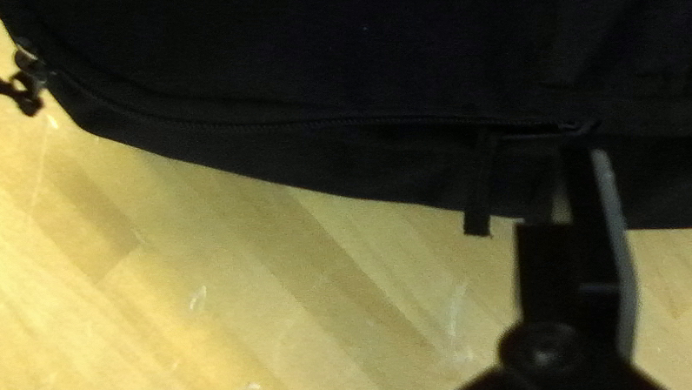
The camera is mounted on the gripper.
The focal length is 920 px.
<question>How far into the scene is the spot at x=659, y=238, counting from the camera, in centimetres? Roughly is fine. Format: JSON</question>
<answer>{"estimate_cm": 38}</answer>
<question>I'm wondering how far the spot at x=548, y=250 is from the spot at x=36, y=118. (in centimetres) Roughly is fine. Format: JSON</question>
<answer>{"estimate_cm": 33}</answer>
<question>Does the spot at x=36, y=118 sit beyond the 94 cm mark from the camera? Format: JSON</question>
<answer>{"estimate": false}</answer>
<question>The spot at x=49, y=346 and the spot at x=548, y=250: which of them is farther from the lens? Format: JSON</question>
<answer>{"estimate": "spot at x=49, y=346"}</answer>
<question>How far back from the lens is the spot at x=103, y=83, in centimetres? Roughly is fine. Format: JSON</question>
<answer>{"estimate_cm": 33}</answer>
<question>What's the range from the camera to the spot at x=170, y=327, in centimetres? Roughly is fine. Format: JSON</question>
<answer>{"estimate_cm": 40}</answer>
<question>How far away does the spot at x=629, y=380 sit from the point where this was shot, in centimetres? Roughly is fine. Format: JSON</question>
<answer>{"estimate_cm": 10}</answer>
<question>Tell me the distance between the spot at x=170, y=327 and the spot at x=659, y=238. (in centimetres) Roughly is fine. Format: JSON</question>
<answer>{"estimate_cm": 21}</answer>
